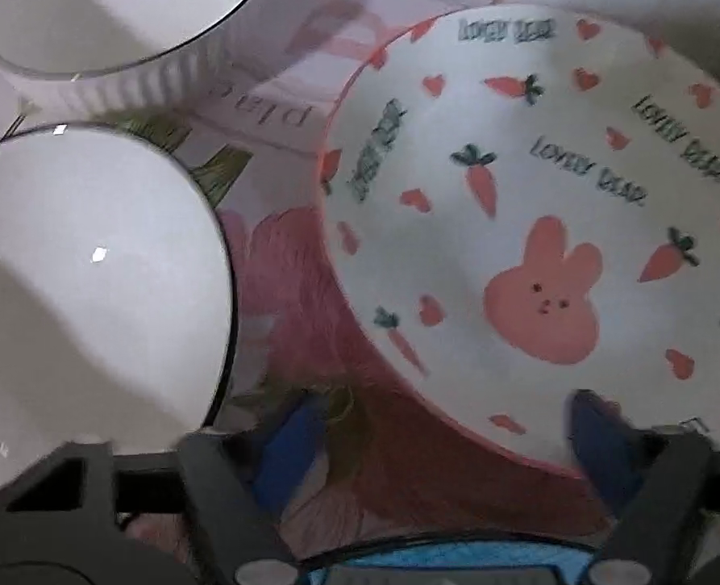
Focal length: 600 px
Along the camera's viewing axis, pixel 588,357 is 19.8 cm out.
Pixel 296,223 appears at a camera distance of 22.0 cm.
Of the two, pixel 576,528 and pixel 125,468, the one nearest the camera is pixel 125,468.
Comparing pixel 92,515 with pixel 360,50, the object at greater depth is pixel 360,50.
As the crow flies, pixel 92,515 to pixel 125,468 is 1.6 cm.
